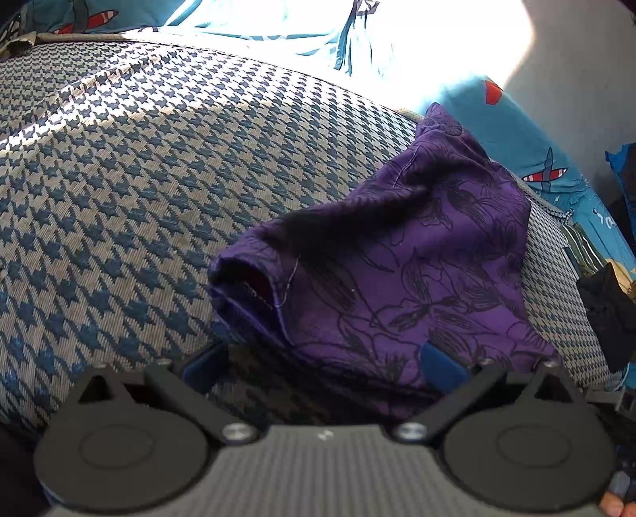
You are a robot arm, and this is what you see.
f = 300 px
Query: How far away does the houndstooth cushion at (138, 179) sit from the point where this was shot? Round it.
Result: Around 7in.
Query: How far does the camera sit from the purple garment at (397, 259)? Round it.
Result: Estimated at 9in.
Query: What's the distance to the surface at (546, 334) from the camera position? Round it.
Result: Depth: 12in.
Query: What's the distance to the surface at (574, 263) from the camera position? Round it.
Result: 21in, roughly.
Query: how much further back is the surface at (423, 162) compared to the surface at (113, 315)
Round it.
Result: Roughly 6in.
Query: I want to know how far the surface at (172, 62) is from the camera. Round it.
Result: I'd say 11in.
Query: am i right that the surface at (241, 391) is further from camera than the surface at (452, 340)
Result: No
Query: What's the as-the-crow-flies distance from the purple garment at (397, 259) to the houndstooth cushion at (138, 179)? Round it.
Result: ~8in
